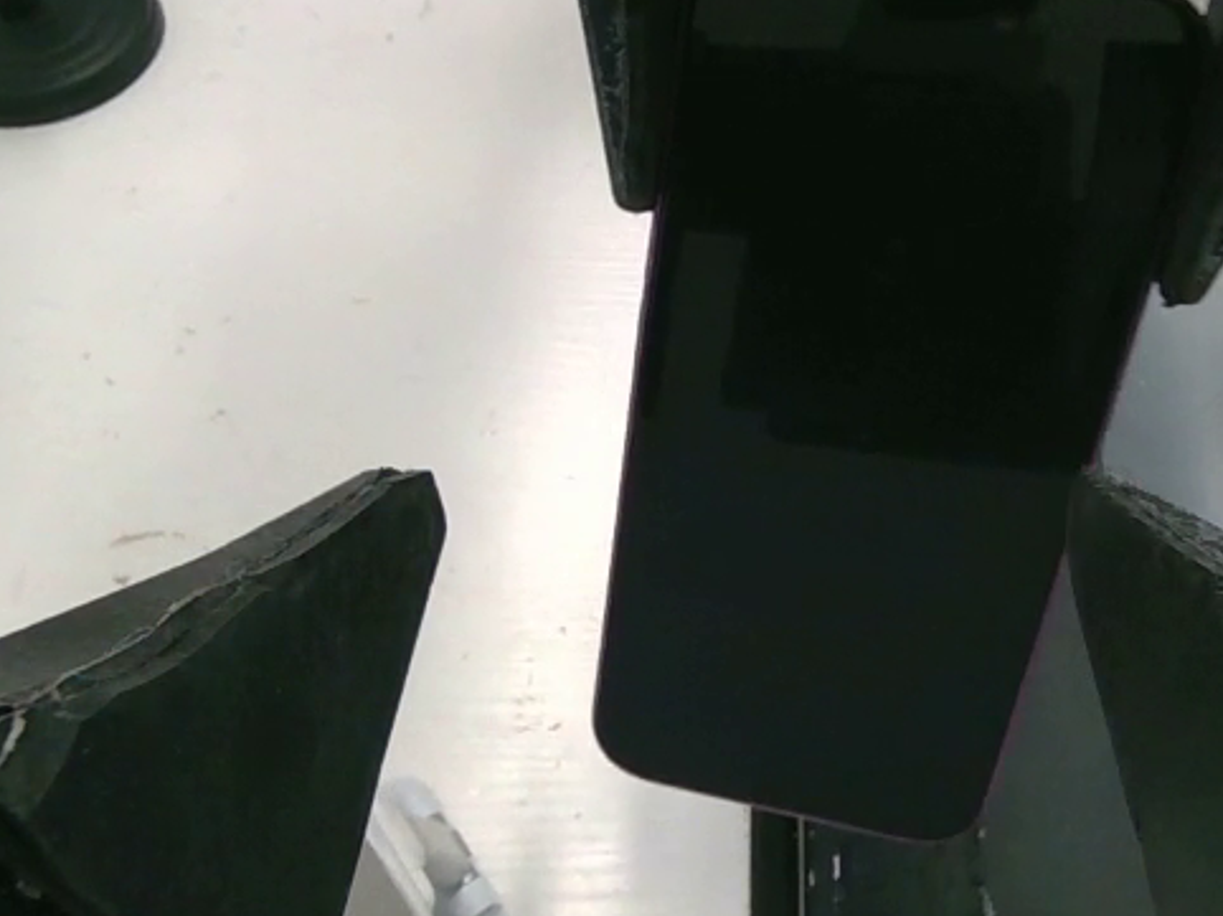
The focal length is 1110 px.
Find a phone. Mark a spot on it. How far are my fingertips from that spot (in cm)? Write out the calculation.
Where the fingertips would meet: pixel (743, 499), depth ≈ 14.9 cm
Phone: pixel (917, 171), depth ≈ 15.5 cm
Forward = object depth − fingertip depth = 15.5 − 14.9 = 0.6 cm
Right of the fingertips ≈ 2.4 cm
Down from the fingertips ≈ -4.5 cm
Total distance = √(forward² + right² + down²) = √(0.6² + 2.4² + (-4.5)²) = 5.1 cm
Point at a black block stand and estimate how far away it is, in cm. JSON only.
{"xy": [34, 21], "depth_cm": 50.8}
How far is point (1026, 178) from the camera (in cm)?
15.4
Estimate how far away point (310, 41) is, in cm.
53.7
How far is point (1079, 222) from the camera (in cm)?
15.5
